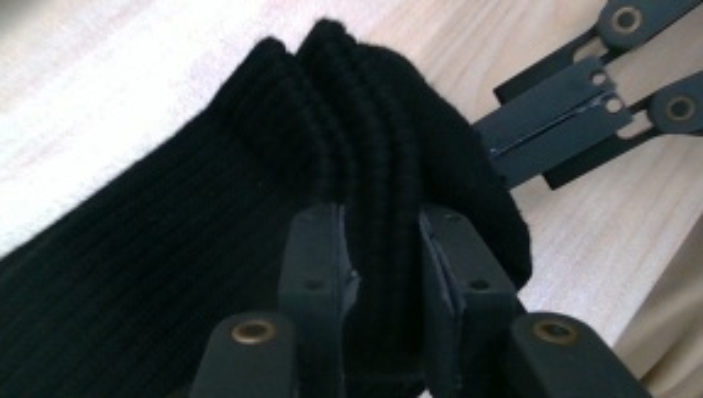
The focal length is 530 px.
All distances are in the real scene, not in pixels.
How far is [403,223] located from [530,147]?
0.142 feet

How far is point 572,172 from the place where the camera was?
12.3 centimetres

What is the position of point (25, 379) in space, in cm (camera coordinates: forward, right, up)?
(8.6, -5.5, -3.1)

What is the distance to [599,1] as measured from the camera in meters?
0.169

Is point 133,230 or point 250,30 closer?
point 133,230

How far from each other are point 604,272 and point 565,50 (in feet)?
0.222

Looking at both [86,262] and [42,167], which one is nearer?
[86,262]

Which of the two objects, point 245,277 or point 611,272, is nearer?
point 245,277

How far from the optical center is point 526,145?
0.122 meters

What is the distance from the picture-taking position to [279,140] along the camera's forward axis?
10.0 centimetres

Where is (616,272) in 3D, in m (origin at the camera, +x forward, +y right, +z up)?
(0.155, 0.076, -0.021)

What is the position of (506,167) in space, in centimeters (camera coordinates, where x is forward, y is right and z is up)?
(12.3, 3.5, 0.7)

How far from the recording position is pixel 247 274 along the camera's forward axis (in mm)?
98

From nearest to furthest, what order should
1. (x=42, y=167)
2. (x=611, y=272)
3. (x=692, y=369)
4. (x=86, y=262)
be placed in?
(x=86, y=262)
(x=42, y=167)
(x=611, y=272)
(x=692, y=369)

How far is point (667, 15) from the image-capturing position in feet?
0.358

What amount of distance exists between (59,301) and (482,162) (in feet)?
0.265

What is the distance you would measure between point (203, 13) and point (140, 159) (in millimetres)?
42

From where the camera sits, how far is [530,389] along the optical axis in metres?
0.061

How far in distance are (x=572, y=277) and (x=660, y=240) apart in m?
0.033

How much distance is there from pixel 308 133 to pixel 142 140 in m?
0.049

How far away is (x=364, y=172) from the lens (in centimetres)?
9.7

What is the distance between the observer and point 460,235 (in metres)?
0.089

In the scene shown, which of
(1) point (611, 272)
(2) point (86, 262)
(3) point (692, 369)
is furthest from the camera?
(3) point (692, 369)
